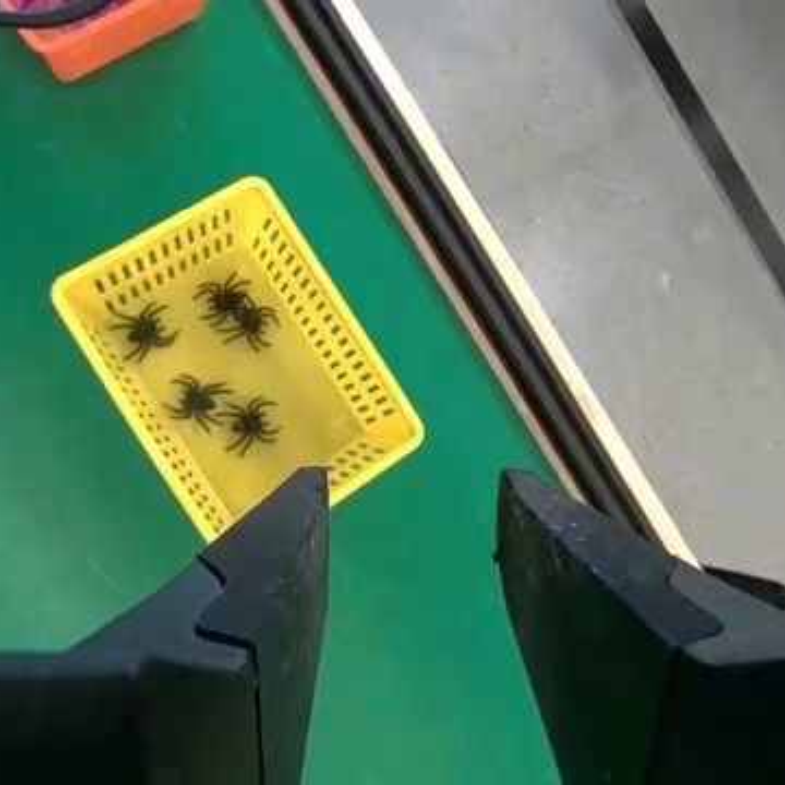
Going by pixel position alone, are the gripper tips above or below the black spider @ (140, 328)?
below

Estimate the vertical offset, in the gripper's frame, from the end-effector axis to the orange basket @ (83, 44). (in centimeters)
9.2 centimeters up

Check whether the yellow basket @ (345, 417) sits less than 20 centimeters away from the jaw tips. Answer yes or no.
no

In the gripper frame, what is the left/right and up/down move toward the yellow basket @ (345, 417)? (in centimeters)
2.1 centimeters left / 9.5 centimeters down

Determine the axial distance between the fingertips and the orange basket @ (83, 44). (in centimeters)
around 28.2 centimeters

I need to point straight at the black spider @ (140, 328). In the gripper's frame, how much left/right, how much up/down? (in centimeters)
12.6 centimeters left / 4.4 centimeters down

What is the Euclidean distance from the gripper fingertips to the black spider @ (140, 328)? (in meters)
around 0.292 meters

